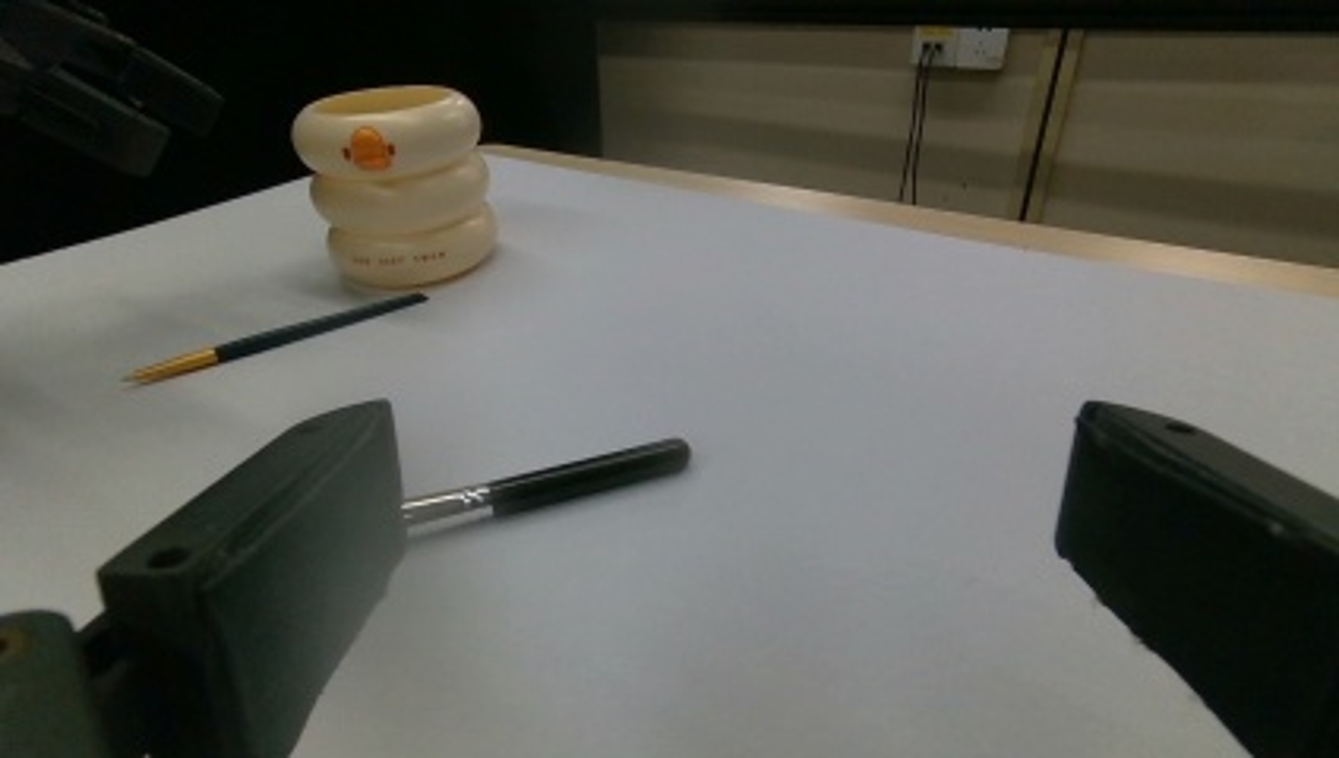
I'm curious how wide the cream ribbed holder is. Measure in inches. Format: JSON
Answer:
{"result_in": 3.8}
Depth to the cream ribbed holder, please. Measure in inches. Format: JSON
Answer:
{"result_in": 13.8}
